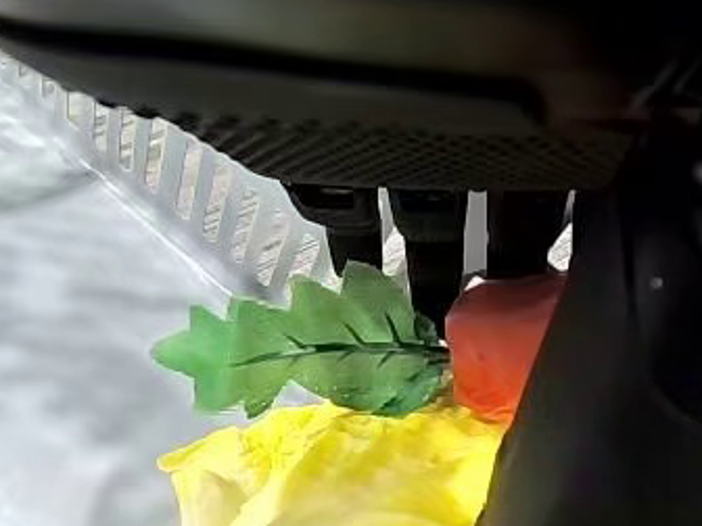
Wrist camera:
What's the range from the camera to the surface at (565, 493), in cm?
6.6 centimeters

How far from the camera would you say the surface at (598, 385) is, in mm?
60 millimeters

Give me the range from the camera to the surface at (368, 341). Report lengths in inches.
5.4 inches

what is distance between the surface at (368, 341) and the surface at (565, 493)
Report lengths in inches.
2.9 inches

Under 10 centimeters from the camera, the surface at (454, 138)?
Yes

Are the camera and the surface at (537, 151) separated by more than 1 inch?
Yes

